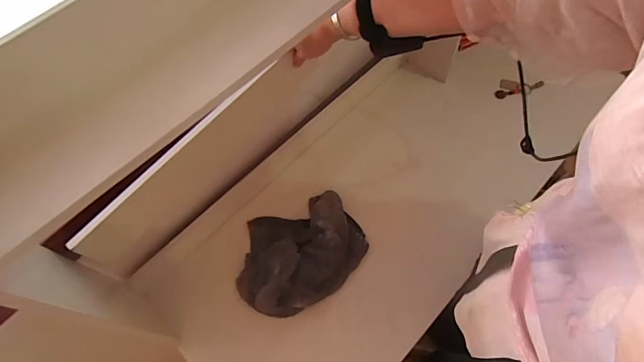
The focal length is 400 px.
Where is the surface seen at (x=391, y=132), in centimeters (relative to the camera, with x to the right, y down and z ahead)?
(14.7, -10.3, 84.6)

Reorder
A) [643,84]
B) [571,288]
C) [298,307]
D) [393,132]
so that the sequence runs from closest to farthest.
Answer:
[643,84] → [571,288] → [298,307] → [393,132]

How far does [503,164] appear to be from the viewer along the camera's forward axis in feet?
2.600

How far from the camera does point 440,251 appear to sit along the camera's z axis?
0.701 meters

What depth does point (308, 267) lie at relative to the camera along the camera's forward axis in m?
0.642

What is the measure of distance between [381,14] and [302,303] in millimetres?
449

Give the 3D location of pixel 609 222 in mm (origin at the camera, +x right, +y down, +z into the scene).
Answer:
(166, 24, 230)

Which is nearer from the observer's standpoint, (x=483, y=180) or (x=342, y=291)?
(x=342, y=291)

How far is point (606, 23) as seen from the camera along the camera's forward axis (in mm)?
298

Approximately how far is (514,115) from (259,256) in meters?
0.596

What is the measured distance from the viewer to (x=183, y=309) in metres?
0.661

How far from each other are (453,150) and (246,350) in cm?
55.1

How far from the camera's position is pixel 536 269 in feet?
1.021

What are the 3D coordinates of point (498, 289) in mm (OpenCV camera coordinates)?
(185, 113, 416)

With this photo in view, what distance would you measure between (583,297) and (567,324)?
0.020 metres

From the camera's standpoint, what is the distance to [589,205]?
0.235 metres

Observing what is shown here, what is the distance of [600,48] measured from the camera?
31.4cm

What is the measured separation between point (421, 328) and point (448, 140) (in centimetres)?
38.9

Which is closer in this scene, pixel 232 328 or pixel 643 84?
pixel 643 84

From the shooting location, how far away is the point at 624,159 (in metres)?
0.213

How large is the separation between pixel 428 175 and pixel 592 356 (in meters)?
0.601

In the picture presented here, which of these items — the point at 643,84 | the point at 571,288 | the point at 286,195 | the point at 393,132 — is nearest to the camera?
the point at 643,84

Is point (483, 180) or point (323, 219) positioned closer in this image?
point (323, 219)
